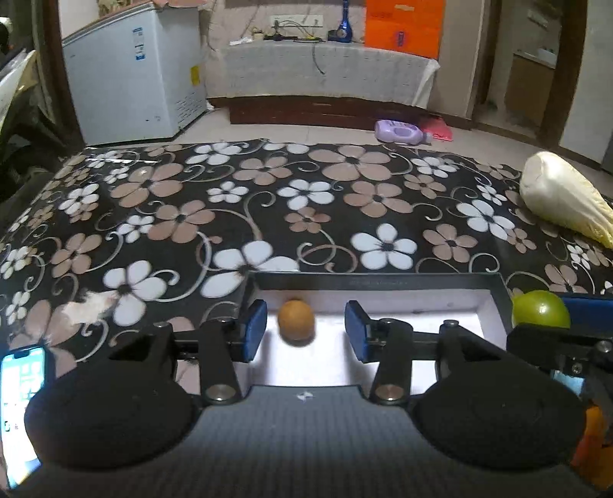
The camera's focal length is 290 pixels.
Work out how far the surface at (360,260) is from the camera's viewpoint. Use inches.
About 9.4 in.
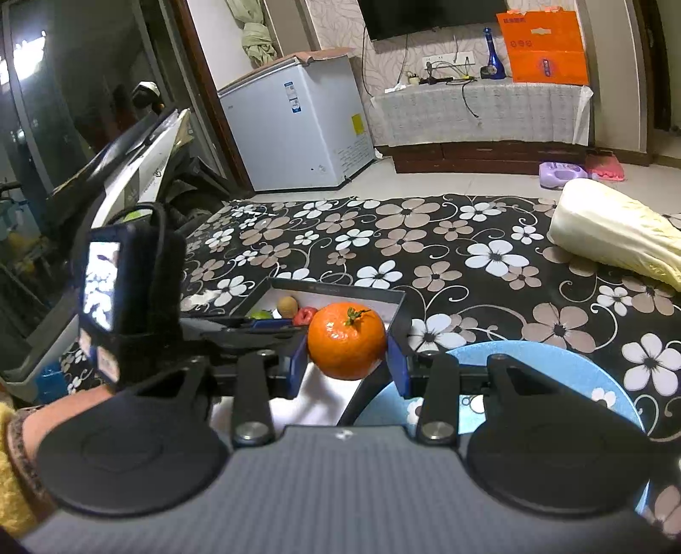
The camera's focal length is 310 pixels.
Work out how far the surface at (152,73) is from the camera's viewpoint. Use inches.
About 64.6 in.
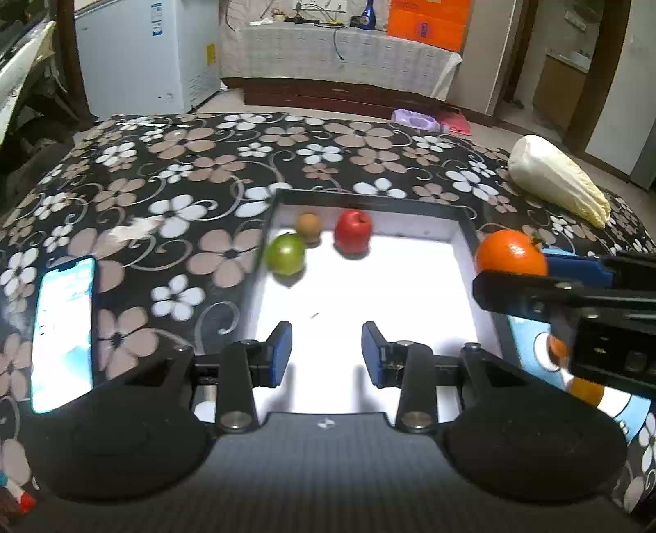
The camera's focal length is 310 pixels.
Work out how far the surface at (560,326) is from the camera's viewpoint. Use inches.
About 3.2 in.
